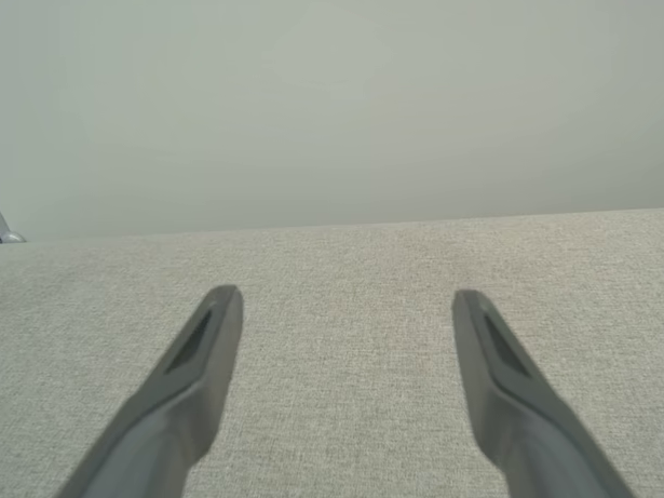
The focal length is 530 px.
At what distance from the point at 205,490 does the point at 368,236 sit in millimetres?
250

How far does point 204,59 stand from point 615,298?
1.688 ft

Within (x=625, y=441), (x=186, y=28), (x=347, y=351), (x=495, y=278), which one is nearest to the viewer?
(x=625, y=441)

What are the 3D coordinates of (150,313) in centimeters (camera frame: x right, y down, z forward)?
(-12.6, 4.5, 36.5)

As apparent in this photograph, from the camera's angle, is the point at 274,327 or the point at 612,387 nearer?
the point at 612,387

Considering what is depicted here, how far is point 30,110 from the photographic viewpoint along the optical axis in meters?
0.717

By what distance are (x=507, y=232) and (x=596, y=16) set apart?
0.901 ft

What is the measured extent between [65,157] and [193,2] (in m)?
0.310

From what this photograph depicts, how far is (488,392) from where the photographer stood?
0.084m

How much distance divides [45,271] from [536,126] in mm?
520

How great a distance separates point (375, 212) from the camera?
690 millimetres

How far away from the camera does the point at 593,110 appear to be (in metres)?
0.570

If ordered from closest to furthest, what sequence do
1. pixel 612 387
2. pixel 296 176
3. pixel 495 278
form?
pixel 612 387 < pixel 495 278 < pixel 296 176

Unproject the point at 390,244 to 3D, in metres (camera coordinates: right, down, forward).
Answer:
(0.045, -0.003, 0.418)

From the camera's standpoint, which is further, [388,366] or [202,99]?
[202,99]

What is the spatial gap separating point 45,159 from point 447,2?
587 millimetres

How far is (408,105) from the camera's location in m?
0.607

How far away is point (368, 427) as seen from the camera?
25.7 centimetres

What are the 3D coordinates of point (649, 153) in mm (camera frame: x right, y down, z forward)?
(350, -105, 583)

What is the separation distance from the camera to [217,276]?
402mm

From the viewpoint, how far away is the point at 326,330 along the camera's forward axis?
324mm

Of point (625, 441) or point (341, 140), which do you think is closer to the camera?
point (625, 441)

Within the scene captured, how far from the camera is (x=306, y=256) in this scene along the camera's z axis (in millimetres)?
416
